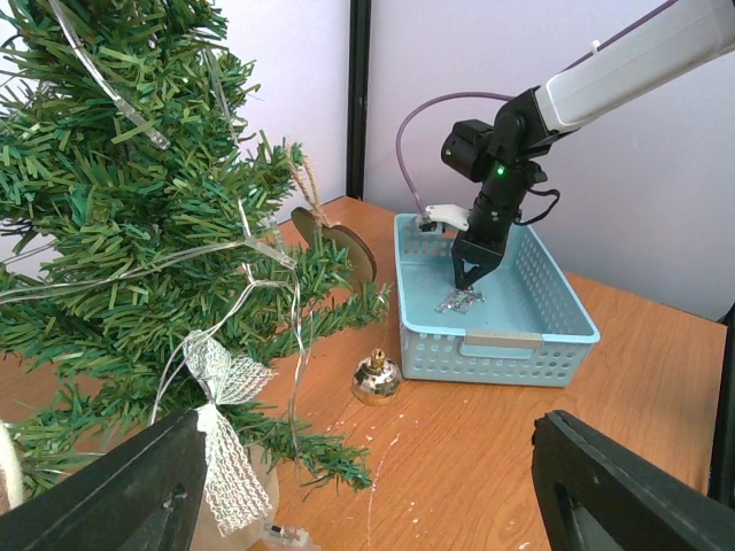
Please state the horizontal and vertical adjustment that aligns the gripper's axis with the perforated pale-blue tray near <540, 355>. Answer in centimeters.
18.0 cm right / 20.0 cm down
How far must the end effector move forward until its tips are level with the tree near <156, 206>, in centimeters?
around 14.0 cm
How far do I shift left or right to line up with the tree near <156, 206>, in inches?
4.1 in left
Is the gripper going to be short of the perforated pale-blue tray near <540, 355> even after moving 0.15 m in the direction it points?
yes
